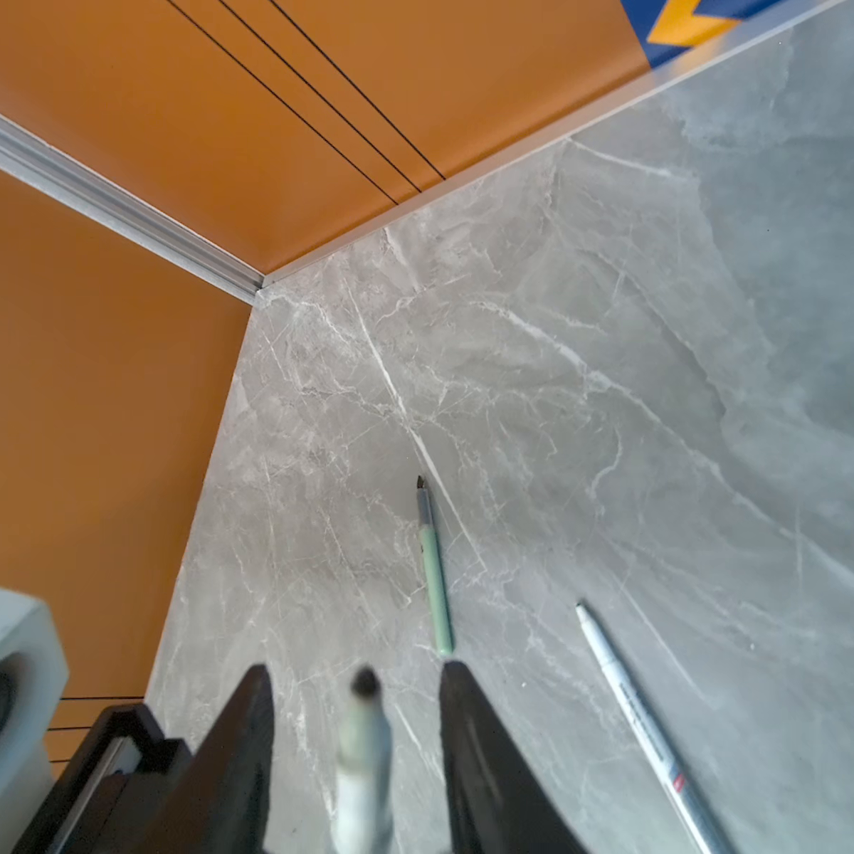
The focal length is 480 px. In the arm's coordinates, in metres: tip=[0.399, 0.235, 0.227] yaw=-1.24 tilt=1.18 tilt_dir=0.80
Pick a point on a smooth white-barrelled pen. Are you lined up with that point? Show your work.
Smooth white-barrelled pen: pixel (692, 810)
Going straight down, the gripper lands at: (696, 698)
Error right in the picture ~ -0.011 m
Error up in the picture ~ -0.039 m
Picture right, in the arm's axes = (cos(yaw), sin(yaw)) = (cos(-1.24), sin(-1.24)) = (0.325, -0.946)
Picture up, in the arm's axes = (-sin(yaw), cos(yaw)) = (0.946, 0.325)
Move = error right * picture right + error up * picture up = -0.011 * (0.325, -0.946) + (-0.039) * (0.946, 0.325) = (-0.040, -0.002) m
Goal = tip + move = (0.399, 0.235) + (-0.040, -0.002) = (0.359, 0.233) m
Length of the move = sqrt((-0.040)**2 + (-0.002)**2) = 0.040 m
Lined up (within 0.02 m)? 0.040 >= 0.02, so no
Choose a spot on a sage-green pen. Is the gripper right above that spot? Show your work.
Sage-green pen: pixel (422, 490)
Going straight down, the gripper lands at: (696, 698)
Error right in the picture ~ -0.145 m
Error up in the picture ~ 0.132 m
Picture right, in the arm's axes = (cos(yaw), sin(yaw)) = (cos(-1.24), sin(-1.24)) = (0.325, -0.946)
Picture up, in the arm's axes = (-sin(yaw), cos(yaw)) = (0.946, 0.325)
Move = error right * picture right + error up * picture up = -0.145 * (0.325, -0.946) + 0.132 * (0.946, 0.325) = (0.078, 0.180) m
Goal = tip + move = (0.399, 0.235) + (0.078, 0.180) = (0.477, 0.415) m
Length of the move = sqrt(0.078**2 + 0.180**2) = 0.196 m
Lined up (within 0.02 m)? 0.196 >= 0.02, so no
